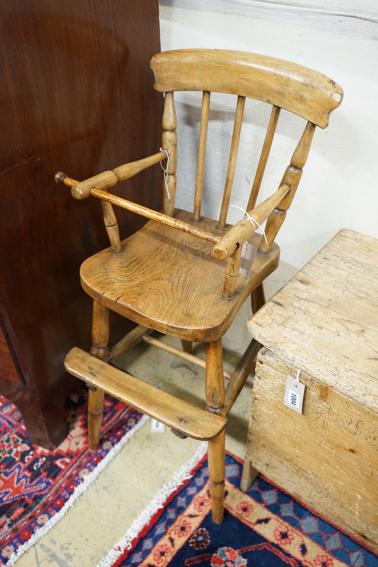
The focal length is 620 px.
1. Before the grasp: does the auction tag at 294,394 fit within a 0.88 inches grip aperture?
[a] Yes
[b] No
b
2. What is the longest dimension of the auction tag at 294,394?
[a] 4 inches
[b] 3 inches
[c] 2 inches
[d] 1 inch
b
